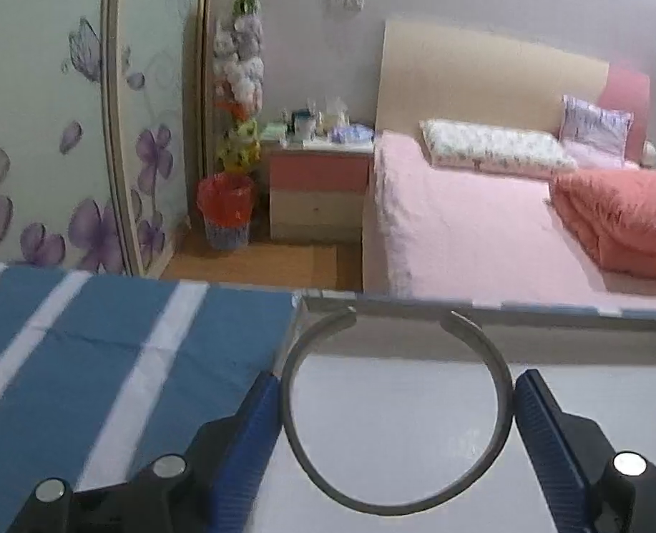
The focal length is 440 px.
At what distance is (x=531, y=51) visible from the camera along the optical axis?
70.72 inches

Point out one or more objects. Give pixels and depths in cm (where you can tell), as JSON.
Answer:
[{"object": "empty white tray", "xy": [652, 412], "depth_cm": 24.5}, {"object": "open grey bangle", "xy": [394, 413]}, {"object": "pink bed", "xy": [473, 227], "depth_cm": 124.3}, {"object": "blue striped cloth", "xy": [43, 376], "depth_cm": 27.3}]

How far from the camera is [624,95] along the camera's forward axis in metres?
1.803

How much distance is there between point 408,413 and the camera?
0.862 feet

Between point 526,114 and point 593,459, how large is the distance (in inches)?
87.38

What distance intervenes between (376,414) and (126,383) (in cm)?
17.3

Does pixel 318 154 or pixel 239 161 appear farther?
pixel 239 161

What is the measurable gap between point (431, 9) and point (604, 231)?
4.566 ft

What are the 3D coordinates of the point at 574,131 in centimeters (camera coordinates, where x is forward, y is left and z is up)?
(184.3, -119.0, 68.0)

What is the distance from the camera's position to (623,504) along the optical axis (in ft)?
0.183

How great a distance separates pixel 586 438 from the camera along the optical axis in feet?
0.242

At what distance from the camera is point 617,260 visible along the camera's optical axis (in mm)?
1028

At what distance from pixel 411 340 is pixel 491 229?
3.379 ft

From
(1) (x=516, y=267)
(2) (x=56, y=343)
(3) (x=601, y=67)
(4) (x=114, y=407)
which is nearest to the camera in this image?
(4) (x=114, y=407)

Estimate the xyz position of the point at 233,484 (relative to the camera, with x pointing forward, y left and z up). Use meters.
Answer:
(0.079, 0.020, -0.043)

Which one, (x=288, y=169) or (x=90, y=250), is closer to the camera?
(x=90, y=250)

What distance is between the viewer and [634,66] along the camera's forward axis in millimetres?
1783

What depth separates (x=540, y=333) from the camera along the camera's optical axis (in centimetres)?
30.6
